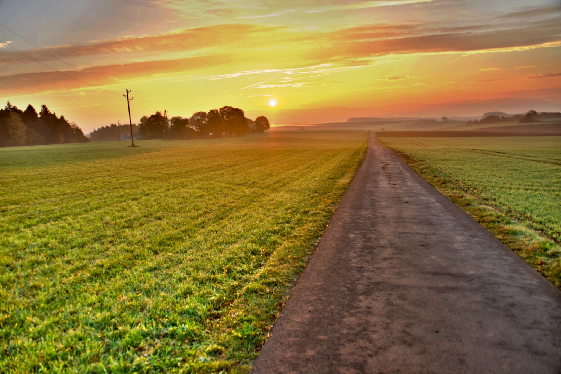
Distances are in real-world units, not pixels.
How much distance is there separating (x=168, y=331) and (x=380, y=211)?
800 cm

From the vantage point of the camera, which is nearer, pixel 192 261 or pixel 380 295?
pixel 380 295

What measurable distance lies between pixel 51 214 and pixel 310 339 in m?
11.0

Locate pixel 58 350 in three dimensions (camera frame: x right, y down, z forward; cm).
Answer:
(-278, 206, 362)

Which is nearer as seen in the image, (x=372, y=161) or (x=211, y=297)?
(x=211, y=297)

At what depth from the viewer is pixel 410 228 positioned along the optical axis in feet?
27.2

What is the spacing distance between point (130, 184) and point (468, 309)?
17131mm

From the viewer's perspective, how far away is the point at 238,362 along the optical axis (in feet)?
11.2

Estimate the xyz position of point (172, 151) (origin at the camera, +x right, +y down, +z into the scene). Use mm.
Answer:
(-17879, -5826, 47875)

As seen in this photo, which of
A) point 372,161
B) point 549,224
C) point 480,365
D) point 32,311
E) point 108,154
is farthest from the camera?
point 108,154

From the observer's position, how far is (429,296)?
15.2 feet

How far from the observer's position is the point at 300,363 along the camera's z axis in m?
3.25

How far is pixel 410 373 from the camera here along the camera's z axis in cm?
309

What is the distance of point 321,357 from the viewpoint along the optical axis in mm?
3322

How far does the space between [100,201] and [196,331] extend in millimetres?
10991

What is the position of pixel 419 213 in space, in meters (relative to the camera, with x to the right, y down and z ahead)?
(4.72, 0.90, 9.83)

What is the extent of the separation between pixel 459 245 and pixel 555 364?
12.8ft

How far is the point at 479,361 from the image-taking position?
3.22 meters

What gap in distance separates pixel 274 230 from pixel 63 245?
17.9 ft

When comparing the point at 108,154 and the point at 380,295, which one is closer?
the point at 380,295

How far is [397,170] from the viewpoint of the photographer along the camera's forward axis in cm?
2178

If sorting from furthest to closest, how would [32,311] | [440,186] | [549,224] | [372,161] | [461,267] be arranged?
[372,161]
[440,186]
[549,224]
[461,267]
[32,311]

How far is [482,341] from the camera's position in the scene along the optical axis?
11.7 feet
